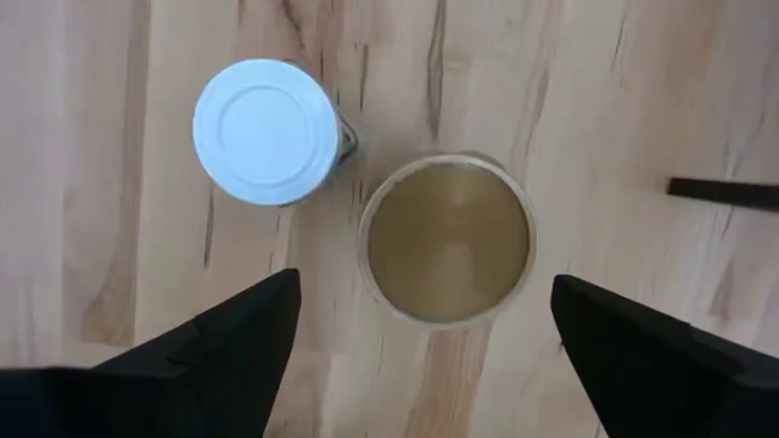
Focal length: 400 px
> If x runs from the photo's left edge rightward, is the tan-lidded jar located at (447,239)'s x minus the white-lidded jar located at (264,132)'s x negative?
No
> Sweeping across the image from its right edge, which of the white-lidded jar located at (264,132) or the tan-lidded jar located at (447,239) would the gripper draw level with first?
The tan-lidded jar
